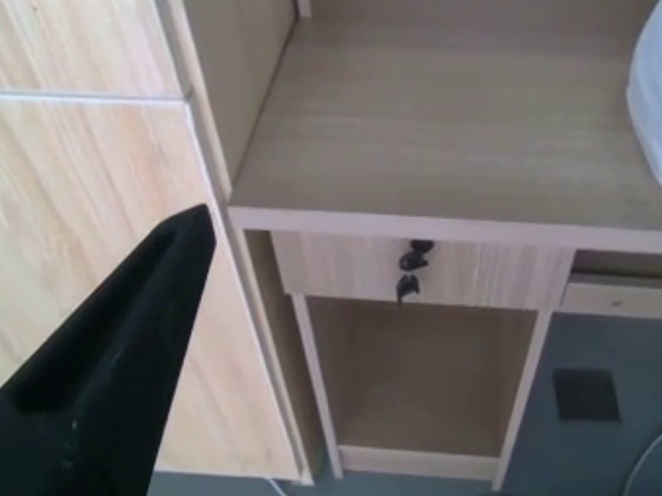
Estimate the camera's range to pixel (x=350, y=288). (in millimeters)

~620 mm

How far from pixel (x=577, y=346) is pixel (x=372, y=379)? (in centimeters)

~38.2 cm

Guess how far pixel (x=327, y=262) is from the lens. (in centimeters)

~59.6 cm

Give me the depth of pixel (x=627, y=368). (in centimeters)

~106.4 cm

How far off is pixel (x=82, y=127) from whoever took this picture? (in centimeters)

~50.4 cm

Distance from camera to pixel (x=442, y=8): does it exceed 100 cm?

Nope

